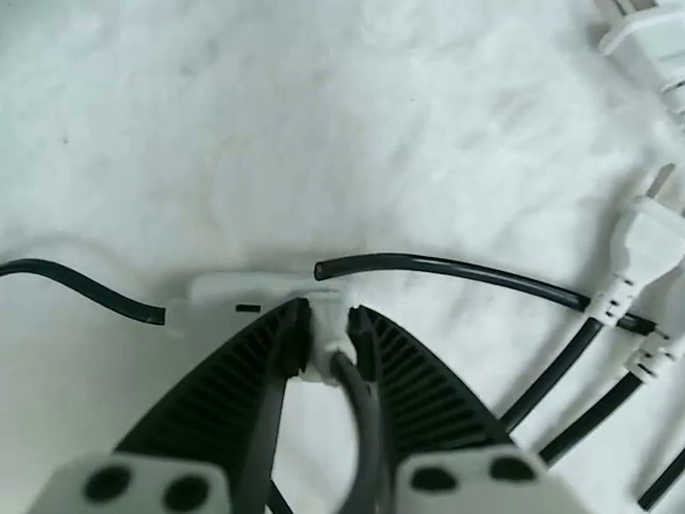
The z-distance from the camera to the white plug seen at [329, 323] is 12.7 cm.
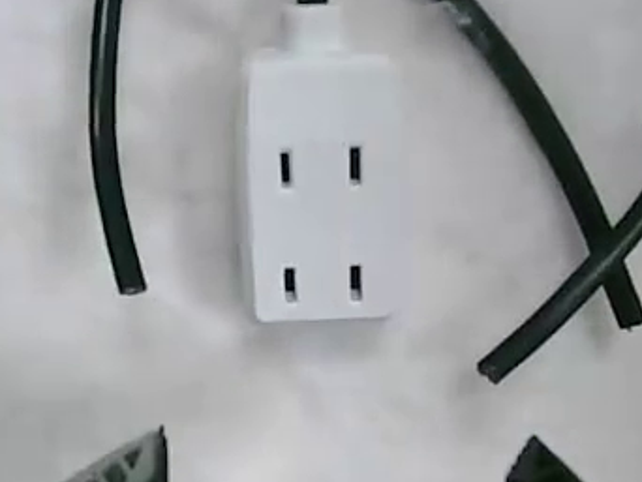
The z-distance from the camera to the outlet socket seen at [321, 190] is 16.7 cm.
